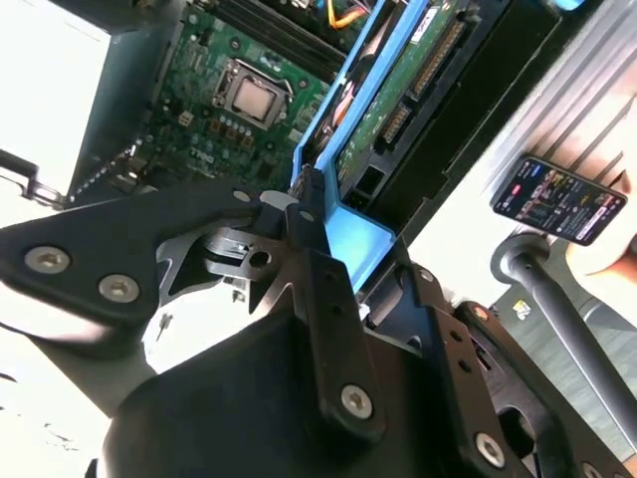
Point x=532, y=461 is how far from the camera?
8.5 cm or so.

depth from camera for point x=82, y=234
It's roughly 7.3 cm from the lens.

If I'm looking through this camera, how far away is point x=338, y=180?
Roughly 14.5 cm from the viewpoint.

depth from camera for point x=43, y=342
I'd say 6.2 cm.

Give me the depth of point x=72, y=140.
Its depth is about 28.5 cm.

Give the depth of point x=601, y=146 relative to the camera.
Estimated at 46.1 cm.

